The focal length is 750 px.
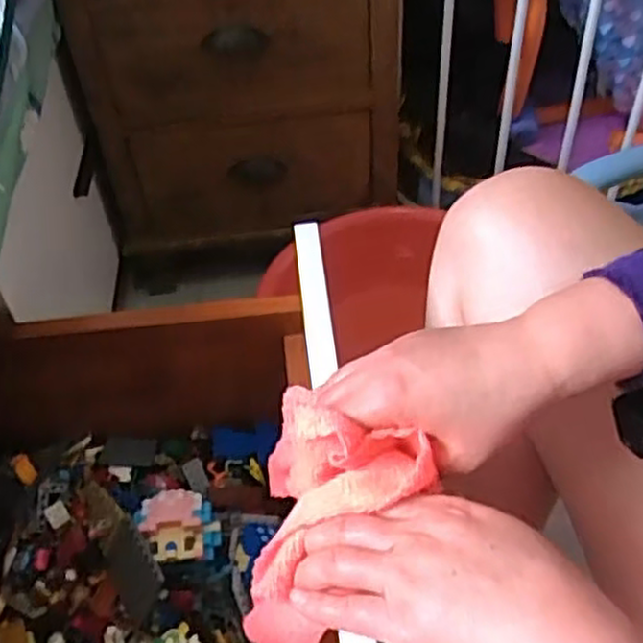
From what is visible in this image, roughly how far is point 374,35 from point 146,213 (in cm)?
38.9

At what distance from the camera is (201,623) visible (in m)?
0.593

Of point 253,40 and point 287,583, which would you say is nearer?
point 287,583

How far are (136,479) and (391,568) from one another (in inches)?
14.84

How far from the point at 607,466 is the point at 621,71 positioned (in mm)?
644

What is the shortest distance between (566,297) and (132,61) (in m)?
0.632

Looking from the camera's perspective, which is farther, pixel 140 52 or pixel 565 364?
pixel 140 52

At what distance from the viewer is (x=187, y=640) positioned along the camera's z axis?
1.913 ft

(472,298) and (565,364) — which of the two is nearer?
(565,364)

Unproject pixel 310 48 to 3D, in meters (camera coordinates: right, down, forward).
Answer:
(-0.013, -0.320, 0.844)

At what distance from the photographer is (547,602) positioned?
317 millimetres

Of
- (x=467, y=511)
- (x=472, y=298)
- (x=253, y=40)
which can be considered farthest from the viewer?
(x=253, y=40)

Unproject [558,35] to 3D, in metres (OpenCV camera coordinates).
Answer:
(0.316, -0.382, 0.974)

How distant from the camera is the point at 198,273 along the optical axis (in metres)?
1.086

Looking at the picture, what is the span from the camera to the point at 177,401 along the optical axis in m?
0.705

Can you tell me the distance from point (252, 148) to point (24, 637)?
593 mm

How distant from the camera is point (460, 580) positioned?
0.342 metres

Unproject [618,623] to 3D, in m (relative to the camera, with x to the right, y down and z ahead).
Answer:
(0.114, 0.114, 0.306)

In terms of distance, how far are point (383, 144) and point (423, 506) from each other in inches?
26.07

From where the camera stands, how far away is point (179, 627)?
0.590 m

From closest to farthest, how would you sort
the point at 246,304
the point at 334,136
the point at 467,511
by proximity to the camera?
the point at 467,511 < the point at 246,304 < the point at 334,136

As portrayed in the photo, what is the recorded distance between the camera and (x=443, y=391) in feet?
1.267

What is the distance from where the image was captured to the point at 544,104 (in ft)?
3.522
